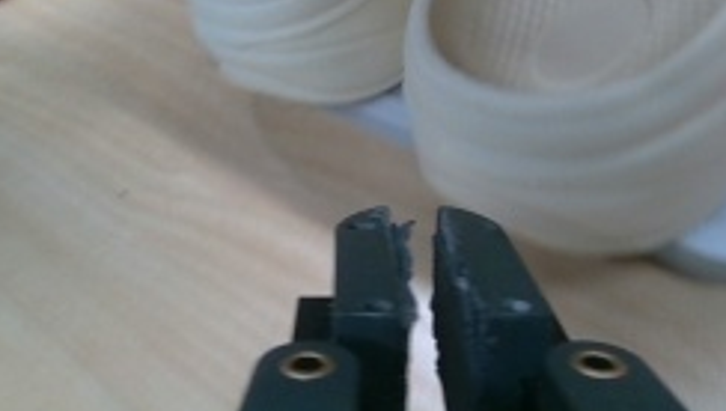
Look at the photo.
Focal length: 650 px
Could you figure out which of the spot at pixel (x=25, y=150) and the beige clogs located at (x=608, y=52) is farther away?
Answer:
The spot at pixel (x=25, y=150)
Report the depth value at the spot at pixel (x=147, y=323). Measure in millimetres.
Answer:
212 mm
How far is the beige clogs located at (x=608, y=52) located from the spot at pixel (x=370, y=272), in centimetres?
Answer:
10.8 cm
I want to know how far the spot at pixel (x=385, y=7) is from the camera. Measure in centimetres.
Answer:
19.5 cm
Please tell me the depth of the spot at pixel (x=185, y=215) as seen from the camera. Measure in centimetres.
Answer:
23.4 cm
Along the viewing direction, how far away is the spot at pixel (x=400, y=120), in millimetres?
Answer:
212 mm
